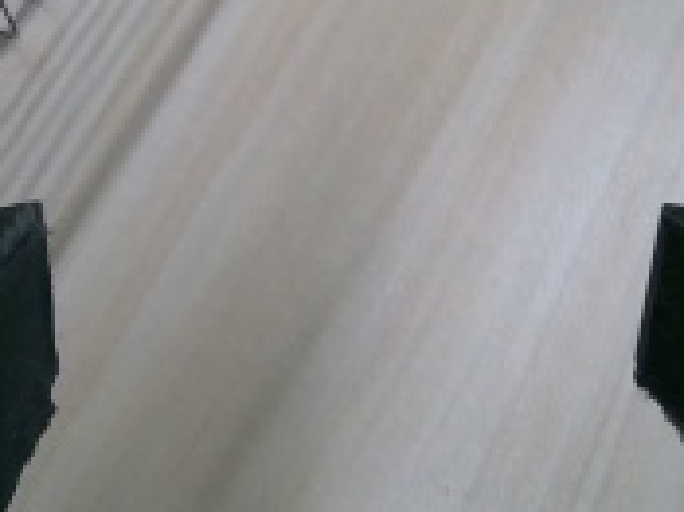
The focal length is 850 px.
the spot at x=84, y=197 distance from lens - 18.5 centimetres.
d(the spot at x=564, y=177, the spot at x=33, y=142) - 12.4 centimetres.
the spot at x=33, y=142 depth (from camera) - 18.4 centimetres.
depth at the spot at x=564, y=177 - 20.7 centimetres.
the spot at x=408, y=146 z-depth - 20.1 centimetres.
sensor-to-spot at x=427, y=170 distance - 20.0 centimetres.
